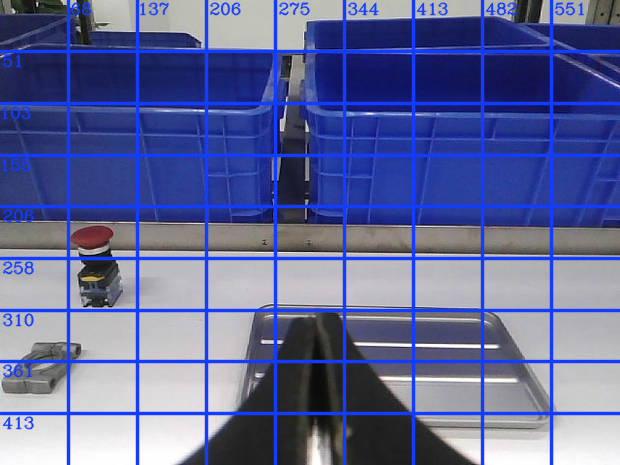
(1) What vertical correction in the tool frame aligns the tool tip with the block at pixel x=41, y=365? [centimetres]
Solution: down: 18.3 cm
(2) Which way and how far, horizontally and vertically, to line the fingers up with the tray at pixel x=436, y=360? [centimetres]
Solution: right: 10.7 cm; down: 18.6 cm
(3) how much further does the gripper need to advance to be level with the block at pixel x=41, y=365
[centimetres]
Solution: 23.6 cm
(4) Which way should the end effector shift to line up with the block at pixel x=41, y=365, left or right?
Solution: left
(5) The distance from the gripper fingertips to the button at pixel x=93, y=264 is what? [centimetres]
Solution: 41.2 cm
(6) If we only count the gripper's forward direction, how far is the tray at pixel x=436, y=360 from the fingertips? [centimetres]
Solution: 24.9 cm
